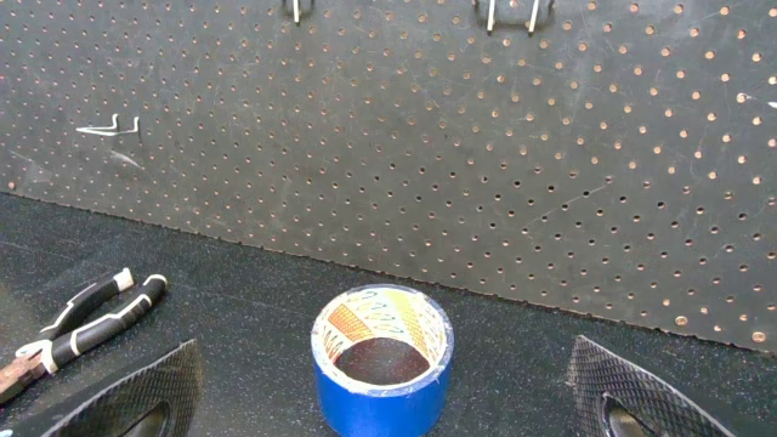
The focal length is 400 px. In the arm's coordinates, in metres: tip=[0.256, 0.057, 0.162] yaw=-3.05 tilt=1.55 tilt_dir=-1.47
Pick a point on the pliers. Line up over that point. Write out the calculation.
Pliers: pixel (79, 328)
Spot straight below the gripper: below the image
Error right in the image ≈ -0.222 m
Error up in the image ≈ 0.135 m
Image right, in the arm's axes = (cos(yaw), sin(yaw)) = (cos(-3.05), sin(-3.05)) = (-0.996, -0.091)
Image up, in the arm's axes = (-sin(yaw), cos(yaw)) = (0.091, -0.996)
Move = error right × image right + error up × image up = -0.222 × (-0.996, -0.091) + 0.135 × (0.091, -0.996) = (0.233, -0.114) m
Goal = tip + move = (0.256, 0.057) + (0.233, -0.114) = (0.489, -0.057) m
Distance to move = √(0.233² + (-0.114)²) = 0.259 m
Lined up before the move (within 0.02 m)? 0.259 ≥ 0.02, so no
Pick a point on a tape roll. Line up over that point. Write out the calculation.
Tape roll: pixel (383, 357)
Spot straight below the gripper: below the image
Error right in the image ≈ 0.000 m
Error up in the image ≈ 0.133 m
Image right, in the arm's axes = (cos(yaw), sin(yaw)) = (cos(-3.05), sin(-3.05)) = (-0.996, -0.091)
Image up, in the arm's axes = (-sin(yaw), cos(yaw)) = (0.091, -0.996)
Move = error right × image right + error up × image up = 0.000 × (-0.996, -0.091) + 0.133 × (0.091, -0.996) = (0.012, -0.132) m
Goal = tip + move = (0.256, 0.057) + (0.012, -0.132) = (0.268, -0.075) m
Distance to move = √(0.012² + (-0.132)²) = 0.133 m
Lined up before the move (within 0.02 m)? 0.133 ≥ 0.02, so no
